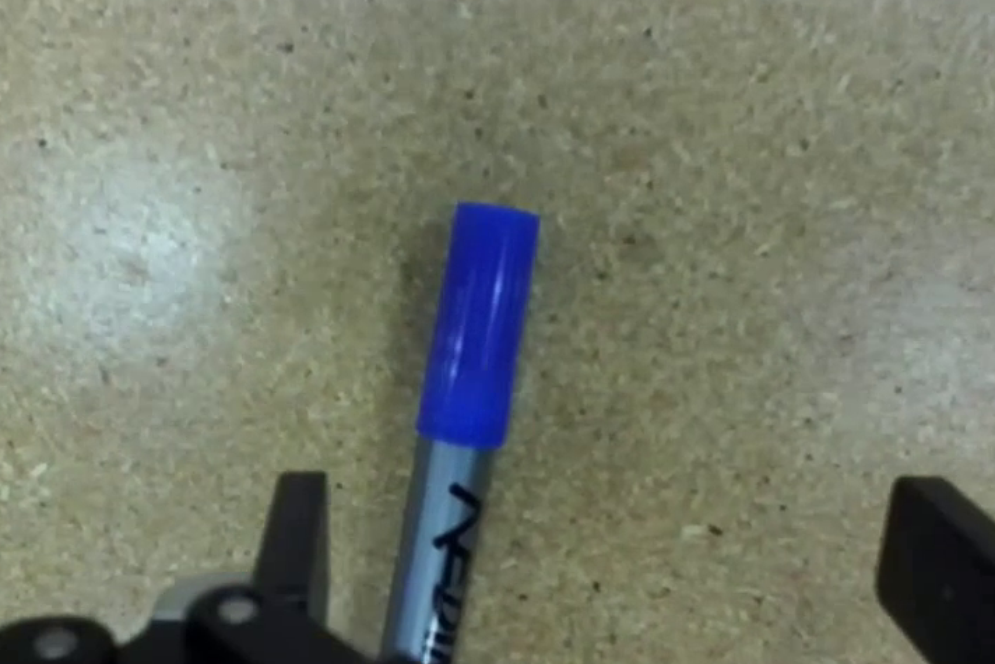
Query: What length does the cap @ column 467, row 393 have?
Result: roughly 4.6 cm
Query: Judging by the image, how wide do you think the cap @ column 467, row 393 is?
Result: roughly 1.7 cm
